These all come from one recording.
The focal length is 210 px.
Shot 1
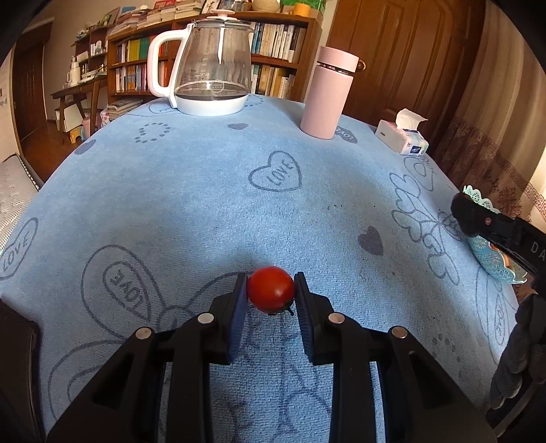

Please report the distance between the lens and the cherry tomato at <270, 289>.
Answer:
11 cm.
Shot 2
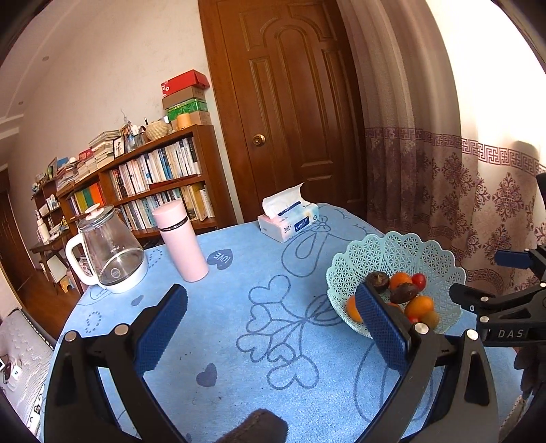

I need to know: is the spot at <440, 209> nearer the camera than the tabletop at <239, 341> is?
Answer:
No.
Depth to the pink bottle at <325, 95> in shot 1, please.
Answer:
28 cm.
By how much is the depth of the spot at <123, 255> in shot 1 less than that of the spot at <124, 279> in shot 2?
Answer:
26 cm.
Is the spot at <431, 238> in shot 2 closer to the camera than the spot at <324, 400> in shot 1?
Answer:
No.
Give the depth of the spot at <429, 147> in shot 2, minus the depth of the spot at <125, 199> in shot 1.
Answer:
48 cm.
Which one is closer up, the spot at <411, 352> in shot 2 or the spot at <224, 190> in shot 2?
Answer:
The spot at <411, 352> in shot 2.
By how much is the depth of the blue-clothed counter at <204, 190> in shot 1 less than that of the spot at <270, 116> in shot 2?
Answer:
88 cm.
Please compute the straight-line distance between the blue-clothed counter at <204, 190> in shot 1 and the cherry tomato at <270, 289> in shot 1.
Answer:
12 cm.
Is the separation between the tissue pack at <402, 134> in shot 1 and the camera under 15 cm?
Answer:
No.
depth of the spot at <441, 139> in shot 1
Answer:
84 cm.
